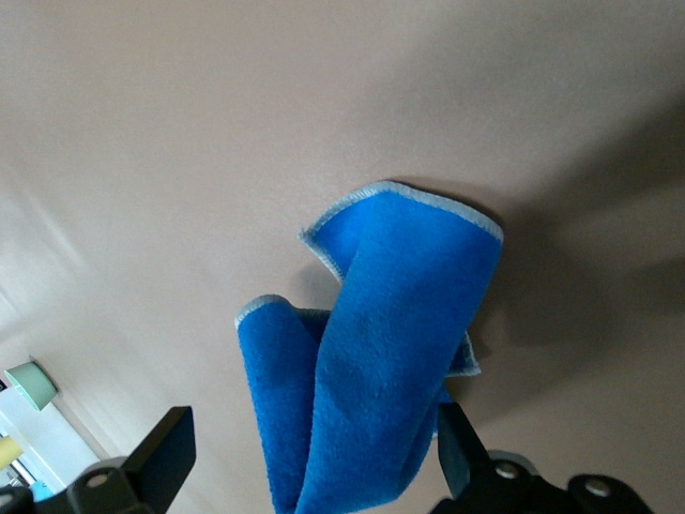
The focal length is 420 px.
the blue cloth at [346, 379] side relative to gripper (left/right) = right
